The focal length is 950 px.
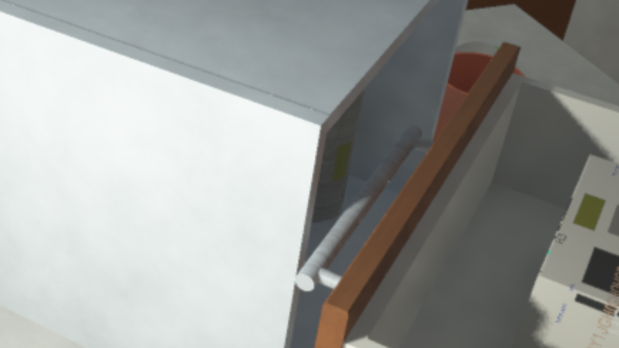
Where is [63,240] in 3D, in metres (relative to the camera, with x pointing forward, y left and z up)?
(0.621, 0.163, -0.044)

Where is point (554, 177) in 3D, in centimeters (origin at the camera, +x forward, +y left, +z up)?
(66.4, -16.4, -0.2)

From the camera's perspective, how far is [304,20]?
0.577 metres

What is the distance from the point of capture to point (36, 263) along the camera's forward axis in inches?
25.45

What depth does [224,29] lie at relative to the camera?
556 millimetres

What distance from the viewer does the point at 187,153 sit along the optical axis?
21.02 inches

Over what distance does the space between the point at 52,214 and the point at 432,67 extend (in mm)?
329

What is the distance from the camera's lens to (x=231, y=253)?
0.560 m

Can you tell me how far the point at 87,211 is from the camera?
0.596 m

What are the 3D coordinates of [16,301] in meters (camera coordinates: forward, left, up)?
(0.680, 0.213, -0.093)

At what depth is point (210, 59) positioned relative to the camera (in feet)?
1.727

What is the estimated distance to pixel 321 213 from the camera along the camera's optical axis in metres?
0.790

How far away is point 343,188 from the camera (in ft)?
2.589
